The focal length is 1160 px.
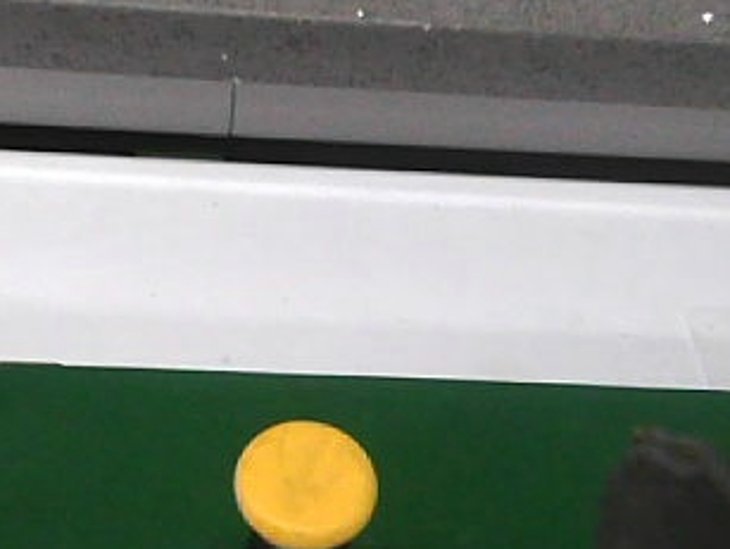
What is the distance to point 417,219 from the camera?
1.857 feet

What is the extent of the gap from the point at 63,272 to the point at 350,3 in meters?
0.175

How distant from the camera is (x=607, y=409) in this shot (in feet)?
1.404

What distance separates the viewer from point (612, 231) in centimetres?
57.8

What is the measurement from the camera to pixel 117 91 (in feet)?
1.770

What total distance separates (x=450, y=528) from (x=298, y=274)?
175 mm

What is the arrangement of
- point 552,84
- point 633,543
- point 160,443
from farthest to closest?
point 552,84, point 160,443, point 633,543

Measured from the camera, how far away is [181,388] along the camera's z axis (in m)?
0.406

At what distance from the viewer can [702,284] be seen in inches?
22.25

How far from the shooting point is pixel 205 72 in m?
0.522

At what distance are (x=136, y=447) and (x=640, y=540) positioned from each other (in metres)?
0.303

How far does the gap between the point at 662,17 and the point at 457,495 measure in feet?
0.826

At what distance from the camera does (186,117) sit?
0.557 metres

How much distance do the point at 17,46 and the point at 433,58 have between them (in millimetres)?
185

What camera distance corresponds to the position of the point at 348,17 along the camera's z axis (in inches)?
19.84

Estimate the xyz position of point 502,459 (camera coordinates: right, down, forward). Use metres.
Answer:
(0.047, 0.064, 0.410)

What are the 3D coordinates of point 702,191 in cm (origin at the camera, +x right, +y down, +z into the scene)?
(16.8, -4.2, 60.5)

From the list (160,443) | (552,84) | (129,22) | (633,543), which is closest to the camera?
(633,543)

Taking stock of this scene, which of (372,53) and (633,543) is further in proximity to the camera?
(372,53)

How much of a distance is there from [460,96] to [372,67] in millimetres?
50

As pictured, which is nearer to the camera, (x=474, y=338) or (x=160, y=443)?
(x=160, y=443)

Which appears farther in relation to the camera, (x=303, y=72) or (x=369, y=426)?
(x=303, y=72)

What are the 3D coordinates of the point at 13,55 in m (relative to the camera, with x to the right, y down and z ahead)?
(-0.157, -0.097, 0.506)
